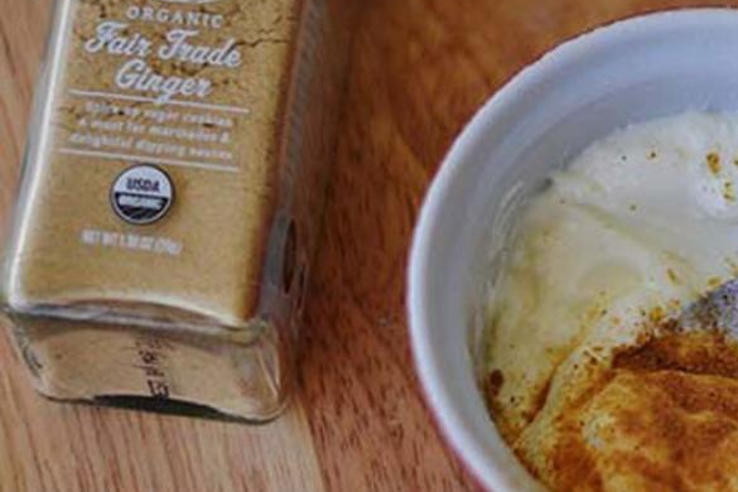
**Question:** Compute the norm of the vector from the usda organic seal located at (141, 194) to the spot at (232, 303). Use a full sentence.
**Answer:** The segment joining the usda organic seal located at (141, 194) and the spot at (232, 303) has a length of 26 mm.

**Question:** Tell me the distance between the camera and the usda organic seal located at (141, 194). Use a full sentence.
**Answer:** The usda organic seal located at (141, 194) lies at roughly 457 mm from the camera.

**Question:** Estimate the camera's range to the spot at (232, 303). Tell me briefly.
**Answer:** The spot at (232, 303) sits 451 mm from the camera.

